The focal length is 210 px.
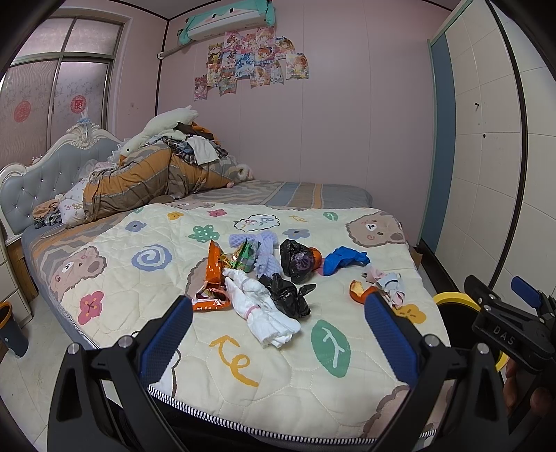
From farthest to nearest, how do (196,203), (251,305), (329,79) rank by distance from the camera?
1. (329,79)
2. (196,203)
3. (251,305)

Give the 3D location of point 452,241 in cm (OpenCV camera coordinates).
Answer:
(119.7, 3.2, 110.9)

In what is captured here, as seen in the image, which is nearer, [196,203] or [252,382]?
[252,382]

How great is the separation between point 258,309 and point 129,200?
1181 mm

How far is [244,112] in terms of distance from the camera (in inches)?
69.87

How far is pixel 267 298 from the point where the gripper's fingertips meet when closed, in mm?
184

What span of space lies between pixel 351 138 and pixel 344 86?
1.578ft

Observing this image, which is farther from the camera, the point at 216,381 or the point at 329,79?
the point at 329,79

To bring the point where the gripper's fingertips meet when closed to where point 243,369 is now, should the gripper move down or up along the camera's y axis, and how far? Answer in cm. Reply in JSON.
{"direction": "down", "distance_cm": 12.5}

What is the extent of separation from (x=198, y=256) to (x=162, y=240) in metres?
0.138

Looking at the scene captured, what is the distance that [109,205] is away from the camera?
937mm

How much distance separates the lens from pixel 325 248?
0.554 meters

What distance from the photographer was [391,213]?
5.741 feet

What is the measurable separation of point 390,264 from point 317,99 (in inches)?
65.39

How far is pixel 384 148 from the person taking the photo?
155.8cm

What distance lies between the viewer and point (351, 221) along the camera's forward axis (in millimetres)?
715

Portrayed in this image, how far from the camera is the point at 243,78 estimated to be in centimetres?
163.1

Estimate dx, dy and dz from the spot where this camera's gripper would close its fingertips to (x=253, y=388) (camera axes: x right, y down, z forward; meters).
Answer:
(-0.028, 0.138, 0.067)

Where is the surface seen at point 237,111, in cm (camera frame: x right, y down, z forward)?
(-39.7, -120.8, 178.7)

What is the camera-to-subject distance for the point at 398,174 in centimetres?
160.2

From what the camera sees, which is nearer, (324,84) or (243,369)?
(243,369)

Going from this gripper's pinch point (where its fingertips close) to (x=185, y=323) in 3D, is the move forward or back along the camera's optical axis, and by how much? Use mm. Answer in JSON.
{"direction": "back", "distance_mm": 34}

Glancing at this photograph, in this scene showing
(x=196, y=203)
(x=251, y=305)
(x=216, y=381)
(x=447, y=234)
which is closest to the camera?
(x=216, y=381)

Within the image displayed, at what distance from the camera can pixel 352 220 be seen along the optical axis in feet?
2.422

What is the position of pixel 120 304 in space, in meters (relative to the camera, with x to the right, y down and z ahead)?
(-0.291, 0.126, 0.299)

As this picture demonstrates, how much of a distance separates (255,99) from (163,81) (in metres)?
1.362

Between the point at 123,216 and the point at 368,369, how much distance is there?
1242 mm
